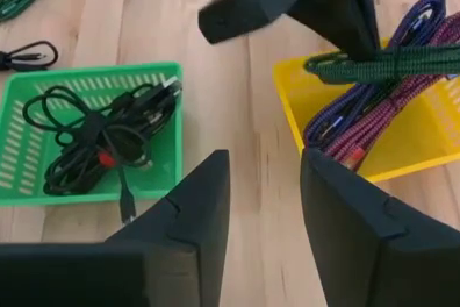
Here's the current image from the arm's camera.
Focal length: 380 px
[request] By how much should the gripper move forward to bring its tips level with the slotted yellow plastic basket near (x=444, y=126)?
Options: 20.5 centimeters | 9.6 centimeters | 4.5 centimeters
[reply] 20.5 centimeters
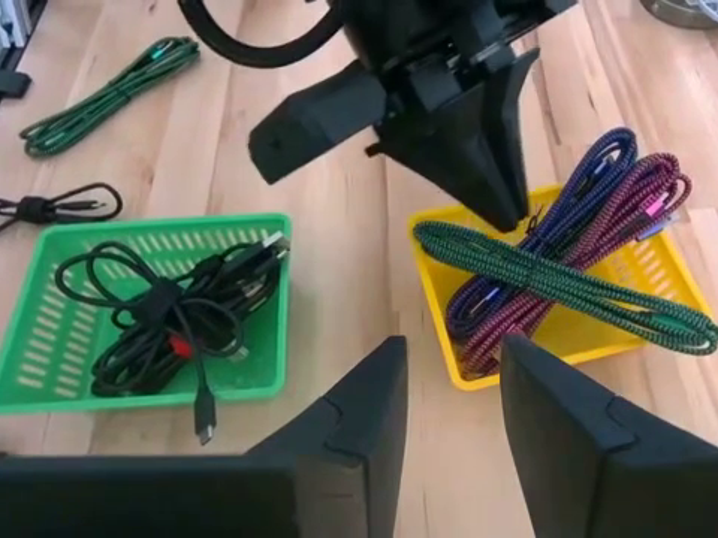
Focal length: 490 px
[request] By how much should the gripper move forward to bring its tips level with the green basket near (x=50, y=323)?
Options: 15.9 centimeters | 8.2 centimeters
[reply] 15.9 centimeters
